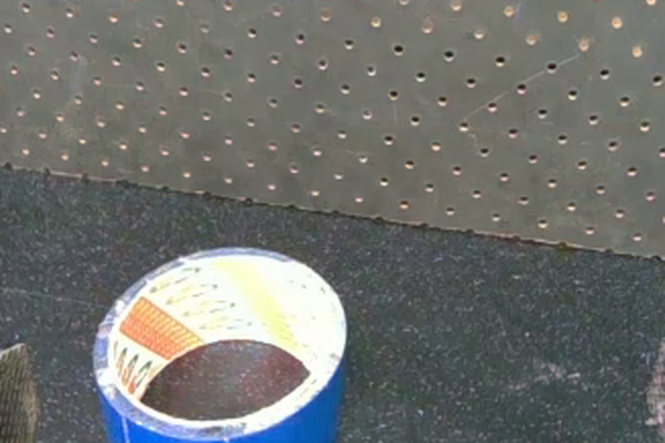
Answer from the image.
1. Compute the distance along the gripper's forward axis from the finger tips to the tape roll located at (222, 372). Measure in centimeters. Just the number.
13.1
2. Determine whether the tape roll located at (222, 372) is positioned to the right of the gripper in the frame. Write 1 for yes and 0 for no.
0
